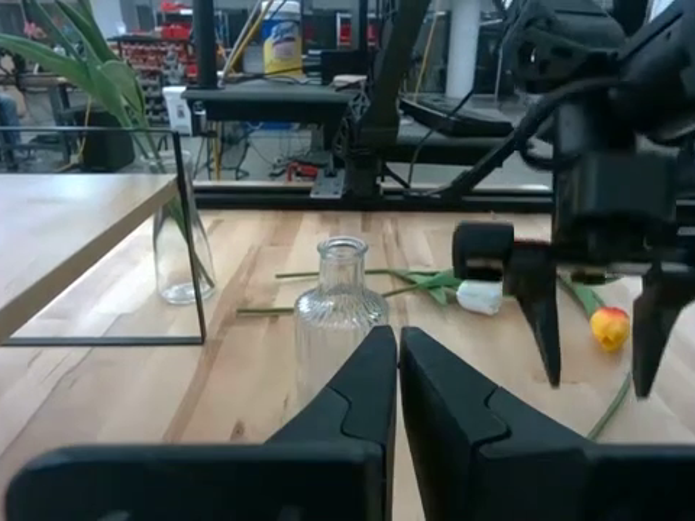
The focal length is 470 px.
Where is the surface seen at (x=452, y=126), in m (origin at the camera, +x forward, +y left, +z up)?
(0.926, -0.208, 0.265)

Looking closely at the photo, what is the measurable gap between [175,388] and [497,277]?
0.803 feet

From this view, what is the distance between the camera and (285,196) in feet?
2.290

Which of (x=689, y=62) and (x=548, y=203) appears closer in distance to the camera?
(x=689, y=62)

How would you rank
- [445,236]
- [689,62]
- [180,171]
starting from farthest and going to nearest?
[445,236]
[180,171]
[689,62]

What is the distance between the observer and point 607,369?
36.0 centimetres

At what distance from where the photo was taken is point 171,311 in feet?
1.425

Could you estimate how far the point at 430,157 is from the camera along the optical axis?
0.901 m

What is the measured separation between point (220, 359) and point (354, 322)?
0.524 feet

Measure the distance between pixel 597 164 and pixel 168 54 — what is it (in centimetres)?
367.8

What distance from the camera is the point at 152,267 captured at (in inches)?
20.32

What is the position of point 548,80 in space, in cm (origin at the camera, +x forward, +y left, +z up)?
(32.6, -14.1, 12.7)

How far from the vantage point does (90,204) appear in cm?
27.1

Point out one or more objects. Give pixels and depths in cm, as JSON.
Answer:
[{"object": "white tulip", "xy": [481, 295], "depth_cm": 43.0}]

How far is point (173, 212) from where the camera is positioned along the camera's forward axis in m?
0.368

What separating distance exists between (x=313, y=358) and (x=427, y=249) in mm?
321

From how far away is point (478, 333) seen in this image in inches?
15.92
